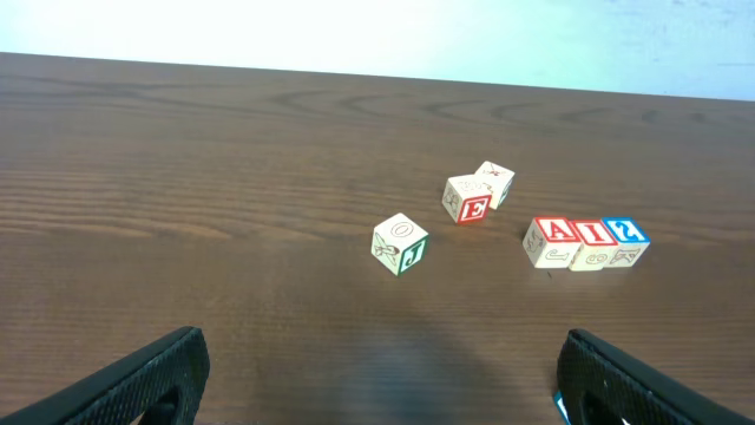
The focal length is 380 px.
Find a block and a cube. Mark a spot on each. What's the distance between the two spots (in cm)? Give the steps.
Block: at (399, 236), depth ≈ 28.4 cm
Cube: at (628, 234), depth ≈ 31.0 cm
Difference across the image ≈ 18.8 cm
Depth difference = 31.0 − 28.4 = 2.6 cm
Straight-line distance = √(difference across the image² + depth difference²) = √(18.8² + 2.6²) = 19.0 cm
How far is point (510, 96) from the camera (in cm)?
57.3
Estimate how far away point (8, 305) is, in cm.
24.6
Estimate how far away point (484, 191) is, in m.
0.334
